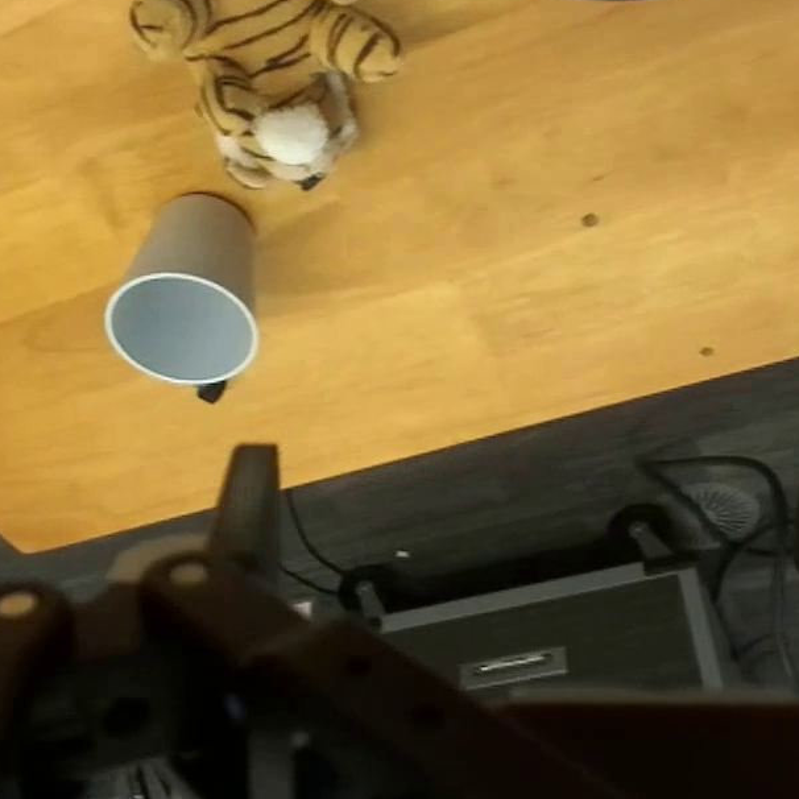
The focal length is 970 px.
10 cm of clearance, enough for the white cup at [177, 335]?
yes
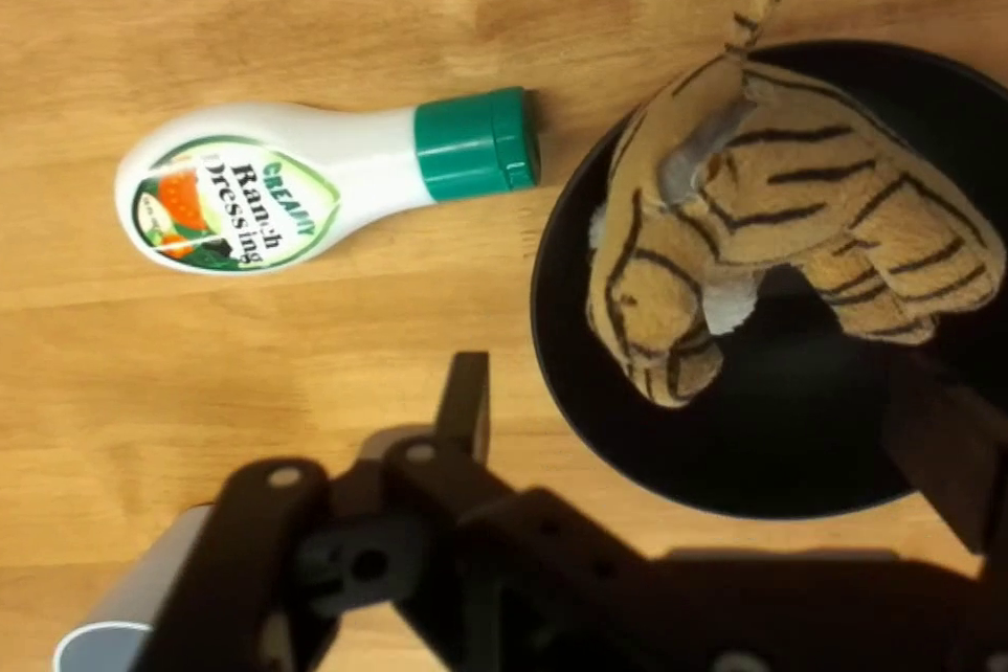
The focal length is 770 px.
3 cm of clearance, enough for the white dressing bottle at [252, 181]?
no
